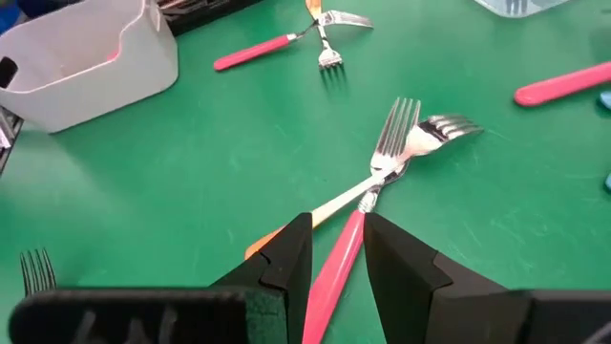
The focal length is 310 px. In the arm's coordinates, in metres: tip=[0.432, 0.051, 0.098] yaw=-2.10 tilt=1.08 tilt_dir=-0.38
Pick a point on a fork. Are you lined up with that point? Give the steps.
Fork: pixel (326, 290)
Spot straight below the gripper: (372, 310)
Offset right in the picture ≈ -0.024 m
Offset up in the picture ≈ 0.010 m
Picture right, in the arm's axes = (cos(yaw), sin(yaw)) = (cos(-2.10), sin(-2.10)) = (-0.505, -0.863)
Picture up, in the arm's axes = (-sin(yaw), cos(yaw)) = (0.863, -0.505)
Move = offset right × picture right + offset up × picture up = -0.024 × (-0.505, -0.863) + 0.010 × (0.863, -0.505) = (0.021, 0.016) m
New position = tip + move = (0.432, 0.051) + (0.021, 0.016) = (0.453, 0.067) m
Length of the move = √(0.021² + 0.016²) = 0.026 m
Lined up (within 0.02 m)? 0.026 ≥ 0.02, so no
